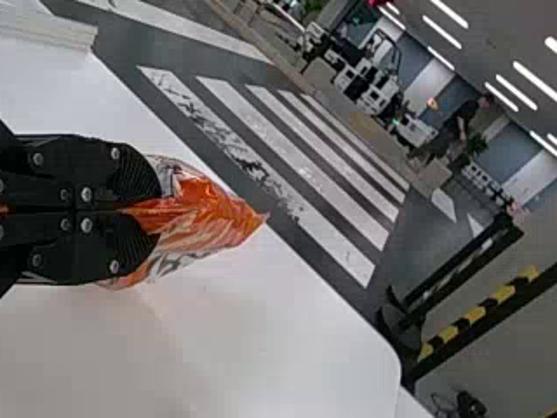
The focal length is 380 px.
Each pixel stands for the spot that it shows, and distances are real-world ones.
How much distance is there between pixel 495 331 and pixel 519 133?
11524 millimetres

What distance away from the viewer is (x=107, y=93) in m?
0.61

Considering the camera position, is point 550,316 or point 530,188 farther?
point 530,188

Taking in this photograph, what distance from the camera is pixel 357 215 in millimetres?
3430

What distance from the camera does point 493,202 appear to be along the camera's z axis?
11.82m

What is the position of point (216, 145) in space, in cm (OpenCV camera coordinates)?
(-43.0, -44.3, 263.2)

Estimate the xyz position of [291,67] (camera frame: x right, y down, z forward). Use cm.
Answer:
(22.6, -245.6, 651.7)

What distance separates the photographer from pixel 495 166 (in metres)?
11.75

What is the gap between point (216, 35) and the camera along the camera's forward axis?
208.80 inches

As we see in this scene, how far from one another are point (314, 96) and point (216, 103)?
3676mm

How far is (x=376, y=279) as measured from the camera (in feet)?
8.73

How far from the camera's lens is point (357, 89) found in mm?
9048

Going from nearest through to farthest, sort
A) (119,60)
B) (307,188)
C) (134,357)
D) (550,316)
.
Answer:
1. (134,357)
2. (550,316)
3. (119,60)
4. (307,188)

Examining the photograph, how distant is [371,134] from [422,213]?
2350 millimetres

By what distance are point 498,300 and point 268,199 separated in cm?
144.6

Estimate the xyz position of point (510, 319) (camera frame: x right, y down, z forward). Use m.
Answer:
(1.242, 0.591, 2.005)

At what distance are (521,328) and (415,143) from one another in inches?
289.13

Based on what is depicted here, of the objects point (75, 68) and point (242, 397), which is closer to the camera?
point (242, 397)

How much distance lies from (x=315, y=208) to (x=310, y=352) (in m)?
2.49

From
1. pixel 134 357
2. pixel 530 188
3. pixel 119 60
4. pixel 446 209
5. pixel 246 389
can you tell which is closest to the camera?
pixel 134 357

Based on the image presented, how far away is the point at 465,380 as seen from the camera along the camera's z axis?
7.074 ft

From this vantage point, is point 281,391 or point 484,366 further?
point 484,366

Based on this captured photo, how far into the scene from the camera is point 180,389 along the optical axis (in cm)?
32.1
